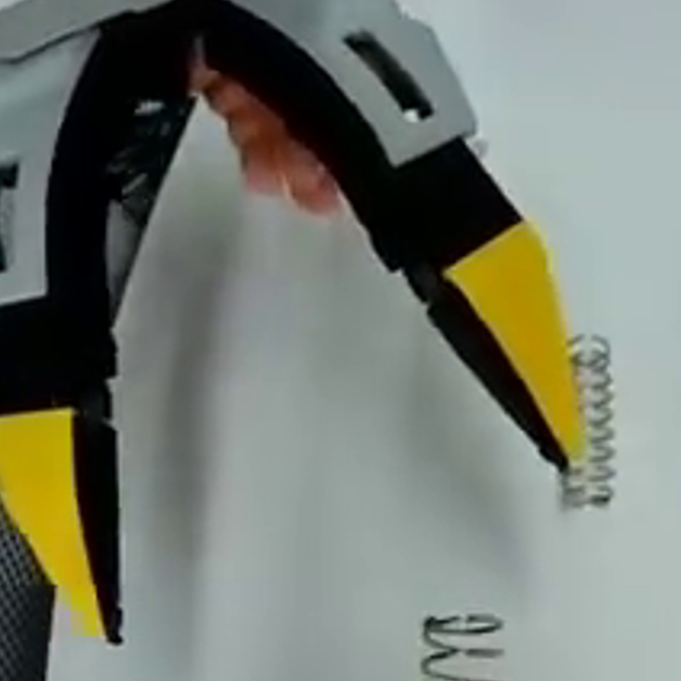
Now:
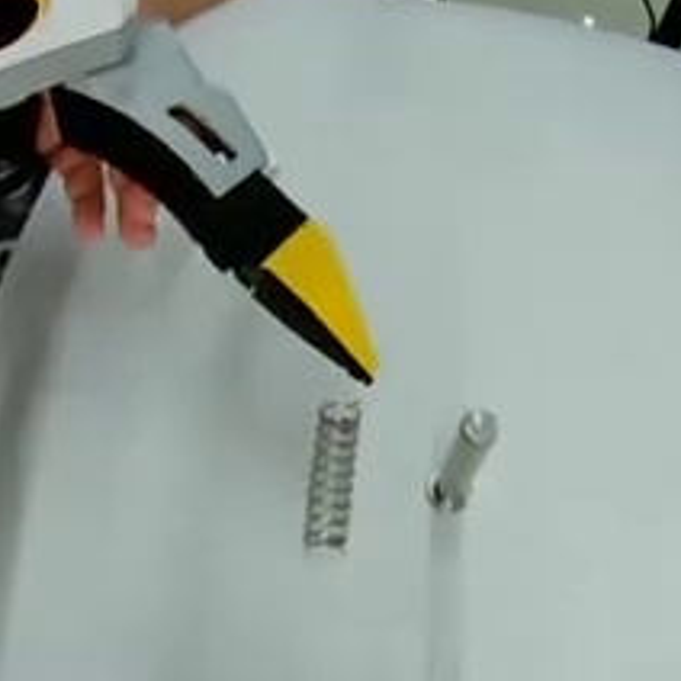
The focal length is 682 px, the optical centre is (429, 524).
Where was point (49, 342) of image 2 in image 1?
[217, 301]
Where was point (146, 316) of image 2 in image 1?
[332, 266]
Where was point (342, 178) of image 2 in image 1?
[529, 115]
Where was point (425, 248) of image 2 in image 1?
[638, 185]
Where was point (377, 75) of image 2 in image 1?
[537, 16]
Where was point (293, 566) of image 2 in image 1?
[549, 543]
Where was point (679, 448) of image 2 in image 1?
out of view
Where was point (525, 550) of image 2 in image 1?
out of view
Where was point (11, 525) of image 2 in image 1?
[187, 511]
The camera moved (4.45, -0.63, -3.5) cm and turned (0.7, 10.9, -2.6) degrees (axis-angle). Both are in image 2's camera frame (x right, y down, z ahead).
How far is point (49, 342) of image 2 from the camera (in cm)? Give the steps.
Match in image 1: (217, 301)
Lens distortion: too large to triangulate
Depth ≈ 25.1 cm
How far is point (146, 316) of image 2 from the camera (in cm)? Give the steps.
Match in image 1: (332, 266)
Lens distortion: too large to triangulate
Depth ≈ 26.0 cm
